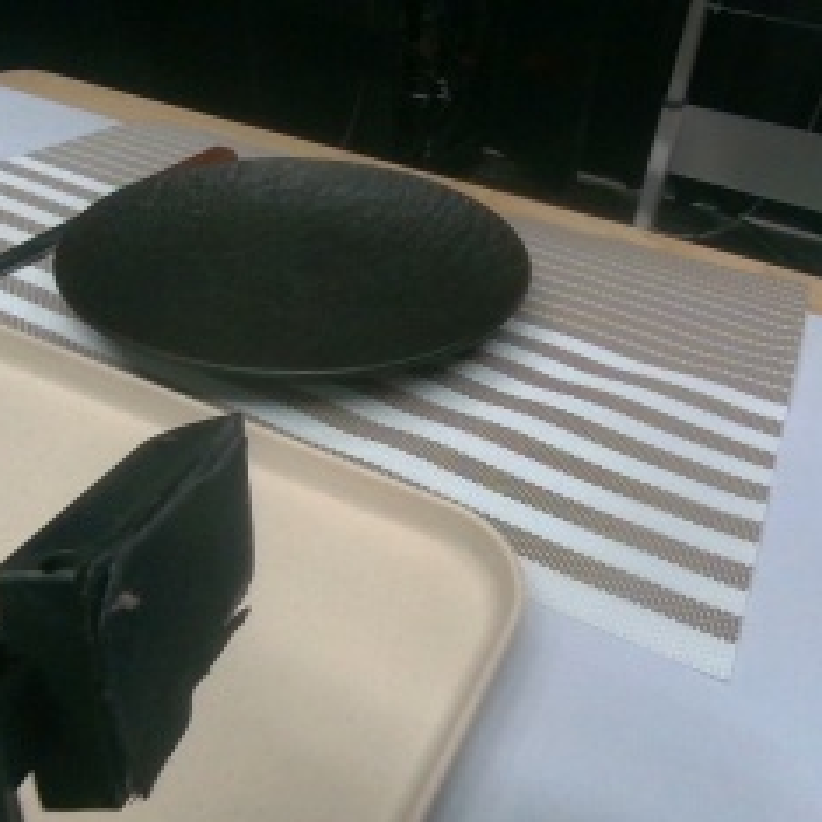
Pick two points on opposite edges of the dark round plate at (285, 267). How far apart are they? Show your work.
Real span ≈ 20.2 cm
Opposite edges: (57, 267), (529, 267)
Apparent span = 529 - 57 = 472 px
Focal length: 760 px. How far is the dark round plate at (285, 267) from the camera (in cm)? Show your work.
Depth = focal length × real span / apparent span = 760 × 20.2 / 472 = 32.5 cm
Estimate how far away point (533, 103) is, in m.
1.840
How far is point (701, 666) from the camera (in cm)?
21.8
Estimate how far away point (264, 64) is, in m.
1.507
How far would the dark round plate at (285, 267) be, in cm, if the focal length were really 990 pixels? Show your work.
Depth = focal length × real span / apparent span = 990 × 20.2 / 472 = 42.4 cm
